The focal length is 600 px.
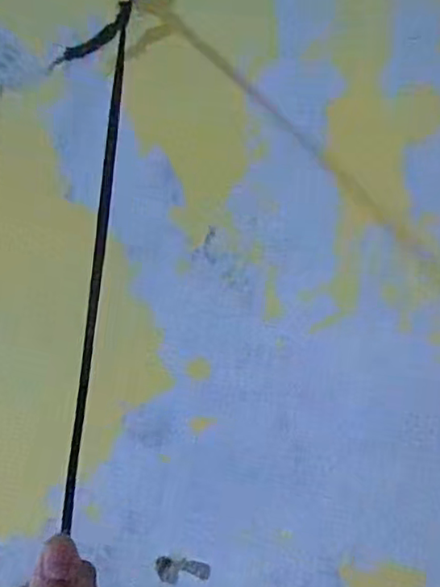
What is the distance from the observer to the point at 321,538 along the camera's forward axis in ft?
1.468

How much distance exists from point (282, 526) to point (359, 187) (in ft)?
0.825

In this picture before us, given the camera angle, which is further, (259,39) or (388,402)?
(388,402)

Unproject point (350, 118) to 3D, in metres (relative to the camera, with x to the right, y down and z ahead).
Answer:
(0.082, -0.109, 0.391)

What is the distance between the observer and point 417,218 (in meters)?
0.404

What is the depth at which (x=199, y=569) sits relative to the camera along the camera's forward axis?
1.481 ft

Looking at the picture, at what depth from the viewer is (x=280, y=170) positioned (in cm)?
39.5

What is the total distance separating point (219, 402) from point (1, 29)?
276mm

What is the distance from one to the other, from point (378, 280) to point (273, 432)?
130mm

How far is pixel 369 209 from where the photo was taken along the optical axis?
15.90 inches

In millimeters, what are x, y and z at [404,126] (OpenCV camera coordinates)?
(115, -104, 391)

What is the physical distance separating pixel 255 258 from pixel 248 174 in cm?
5.5

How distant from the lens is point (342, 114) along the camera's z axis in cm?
39.0

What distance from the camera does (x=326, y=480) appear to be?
1.435 feet

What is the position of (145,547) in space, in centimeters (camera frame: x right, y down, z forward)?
(-5.7, 19.4, 44.6)

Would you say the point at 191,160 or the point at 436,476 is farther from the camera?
the point at 436,476

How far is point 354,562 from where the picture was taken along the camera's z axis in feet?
1.480

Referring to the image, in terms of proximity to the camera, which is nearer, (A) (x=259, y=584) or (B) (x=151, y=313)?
(B) (x=151, y=313)

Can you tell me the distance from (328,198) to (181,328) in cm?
12.9

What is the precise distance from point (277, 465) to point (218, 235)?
17.3 cm

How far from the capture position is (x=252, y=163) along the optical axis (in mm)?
391
